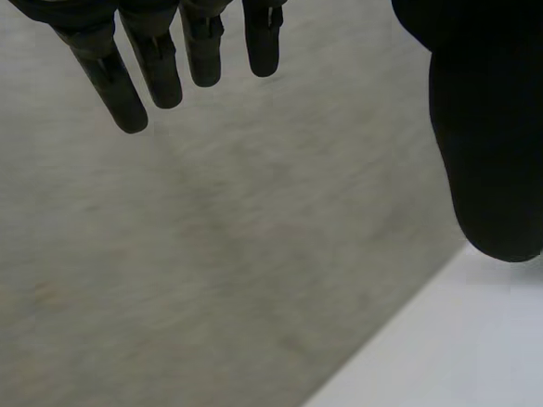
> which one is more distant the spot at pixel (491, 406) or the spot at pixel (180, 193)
the spot at pixel (180, 193)
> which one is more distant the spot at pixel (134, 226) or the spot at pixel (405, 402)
the spot at pixel (134, 226)
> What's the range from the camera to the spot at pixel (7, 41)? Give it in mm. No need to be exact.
around 591 millimetres
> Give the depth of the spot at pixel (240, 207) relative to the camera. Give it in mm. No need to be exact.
around 687 millimetres
